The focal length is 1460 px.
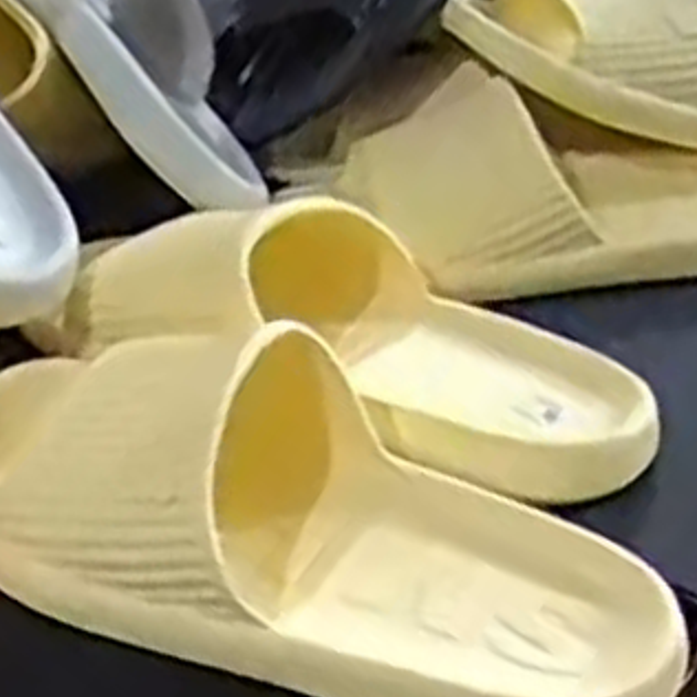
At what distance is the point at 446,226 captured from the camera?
26.71 inches

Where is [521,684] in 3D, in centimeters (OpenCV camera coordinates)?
(5.2, 10.0, 42.8)

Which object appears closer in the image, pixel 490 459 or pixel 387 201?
pixel 490 459

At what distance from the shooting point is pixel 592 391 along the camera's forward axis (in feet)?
1.777

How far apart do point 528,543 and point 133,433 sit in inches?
5.23

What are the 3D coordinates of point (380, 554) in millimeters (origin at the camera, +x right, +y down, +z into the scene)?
(10, 68, 474)

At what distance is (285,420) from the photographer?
1.551 feet

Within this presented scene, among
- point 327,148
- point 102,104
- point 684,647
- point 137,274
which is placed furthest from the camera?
point 327,148

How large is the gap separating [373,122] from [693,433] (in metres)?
0.214

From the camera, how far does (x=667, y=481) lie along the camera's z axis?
0.676 meters

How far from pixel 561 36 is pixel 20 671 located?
37.4 centimetres

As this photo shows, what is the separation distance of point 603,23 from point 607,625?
33.6 centimetres

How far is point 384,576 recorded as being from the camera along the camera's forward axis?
0.469m

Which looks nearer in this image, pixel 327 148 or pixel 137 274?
pixel 137 274

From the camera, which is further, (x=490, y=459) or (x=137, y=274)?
(x=137, y=274)

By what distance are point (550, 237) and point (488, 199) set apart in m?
0.040

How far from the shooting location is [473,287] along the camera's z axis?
67.2cm

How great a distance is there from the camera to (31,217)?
1.889 feet

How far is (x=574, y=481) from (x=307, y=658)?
122mm

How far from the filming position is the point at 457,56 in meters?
0.686

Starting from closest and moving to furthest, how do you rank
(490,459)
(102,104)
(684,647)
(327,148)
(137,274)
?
(684,647), (490,459), (137,274), (102,104), (327,148)

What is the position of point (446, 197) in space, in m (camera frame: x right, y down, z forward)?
(0.046, -0.069, 0.678)

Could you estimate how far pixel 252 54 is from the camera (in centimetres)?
77.0
